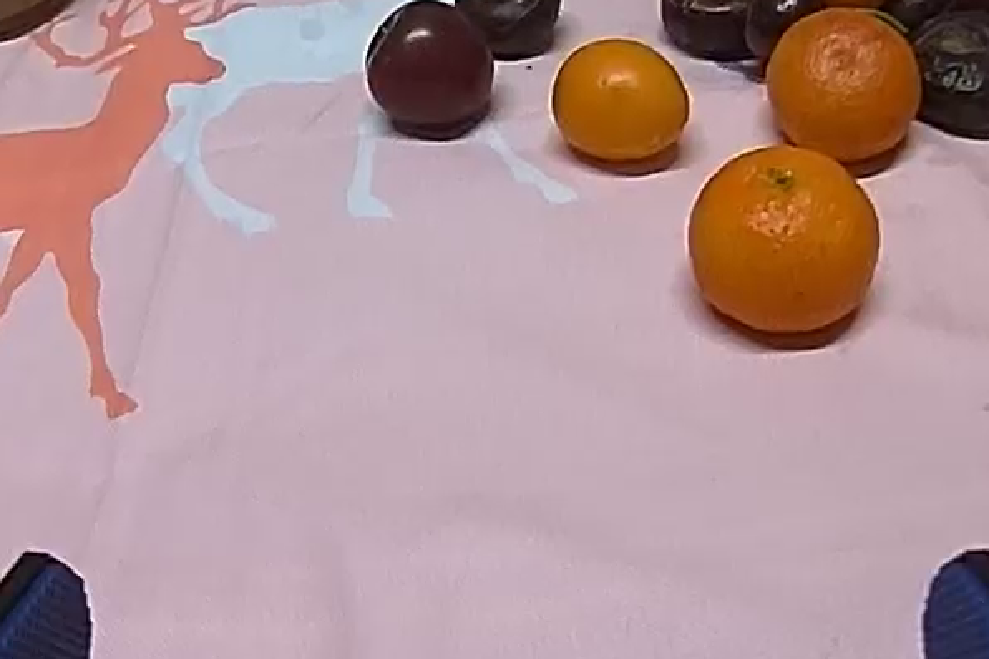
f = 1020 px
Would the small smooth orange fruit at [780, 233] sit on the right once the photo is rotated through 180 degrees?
no

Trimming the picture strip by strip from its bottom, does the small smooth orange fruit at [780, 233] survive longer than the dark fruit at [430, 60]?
no

